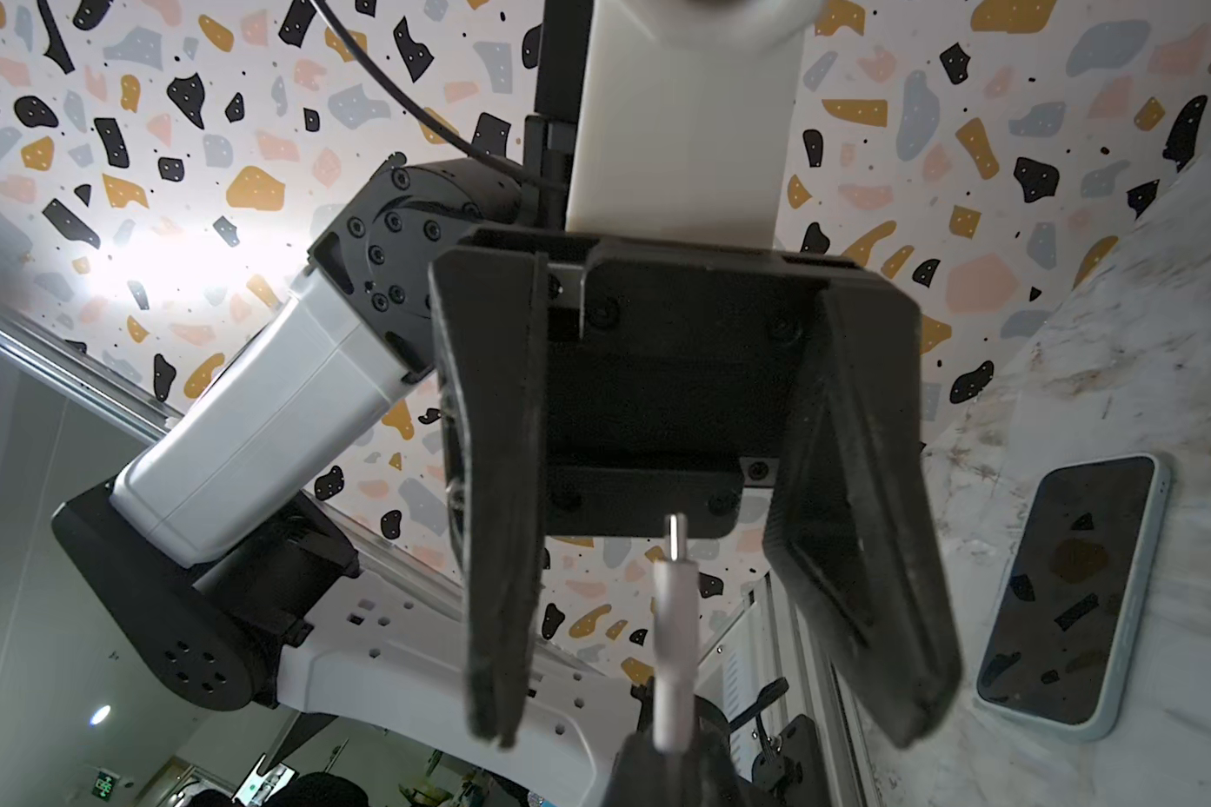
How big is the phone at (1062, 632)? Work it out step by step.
Actual size ~ 14.9 cm
Endpoints: (1039, 727), (1106, 459)
Size in the image = sqrt((1106 - 1039)**2 + (727 - 459)**2) = 276 px
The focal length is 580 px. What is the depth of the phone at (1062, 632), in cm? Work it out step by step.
Depth = focal length * actual size / size in the image = 580 * 14.9 / 276 = 31.3 cm
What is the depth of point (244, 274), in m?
0.60
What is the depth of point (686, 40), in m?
0.10
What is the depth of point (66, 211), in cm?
59.5
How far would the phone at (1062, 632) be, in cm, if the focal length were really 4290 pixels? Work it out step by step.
Depth = focal length * actual size / size in the image = 4290 * 14.9 / 276 = 231.6 cm
